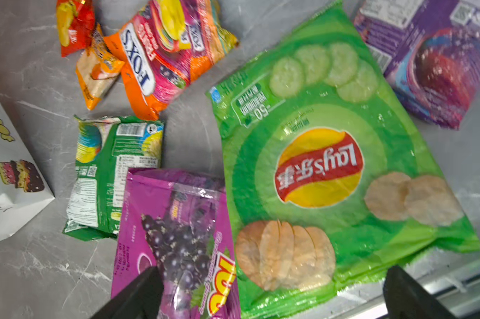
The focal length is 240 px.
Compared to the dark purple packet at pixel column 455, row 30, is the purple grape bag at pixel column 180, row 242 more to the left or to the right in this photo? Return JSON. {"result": "left"}
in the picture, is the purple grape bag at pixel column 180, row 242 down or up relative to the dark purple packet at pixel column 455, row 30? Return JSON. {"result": "down"}
